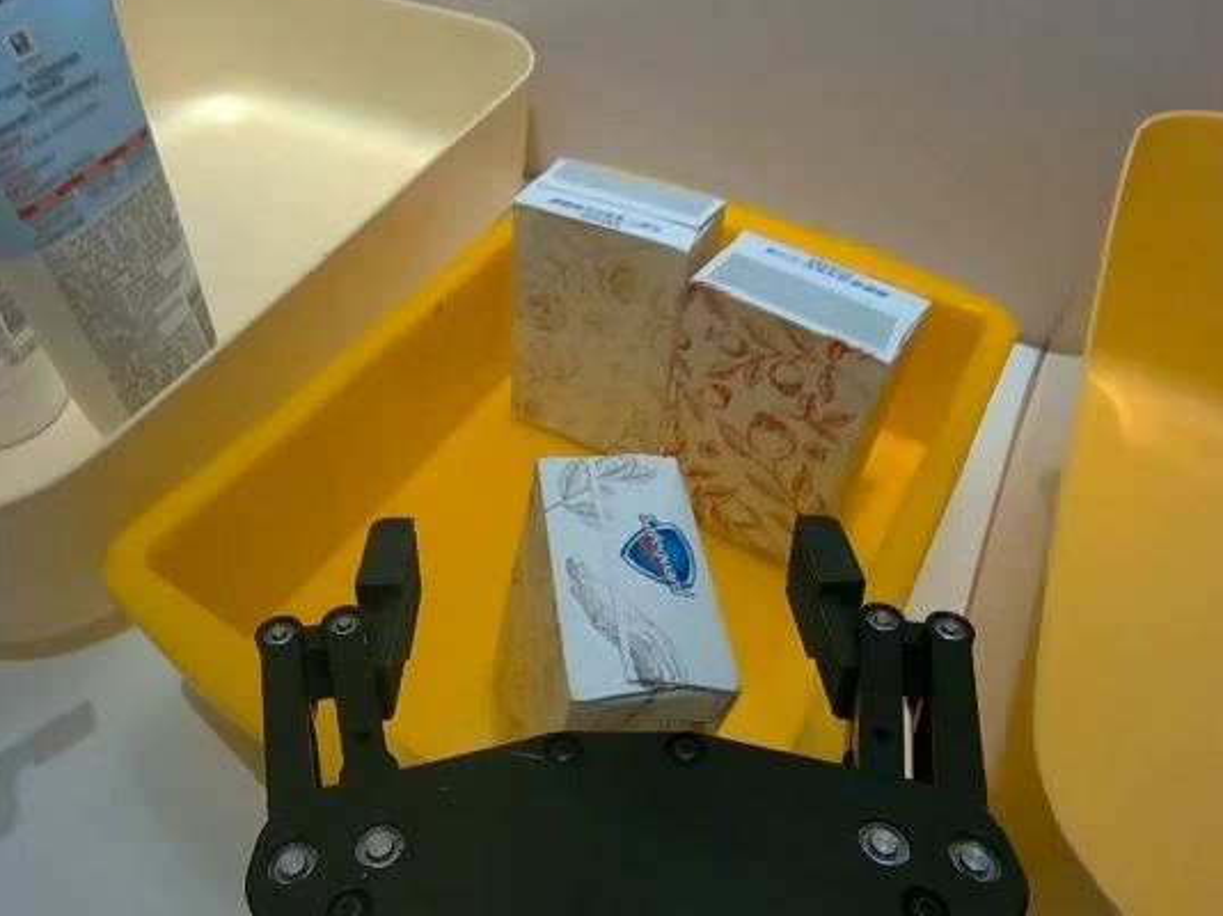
Input: How wide must the gripper open to fit around the beige floral carton at (788, 349)?
A. 6.3 cm B. 11.0 cm C. 3.7 cm
Output: A. 6.3 cm
Input: farther from camera: the beige floral carton at (788, 349) or the small yellow bin?
A. the beige floral carton B. the small yellow bin
Output: B. the small yellow bin
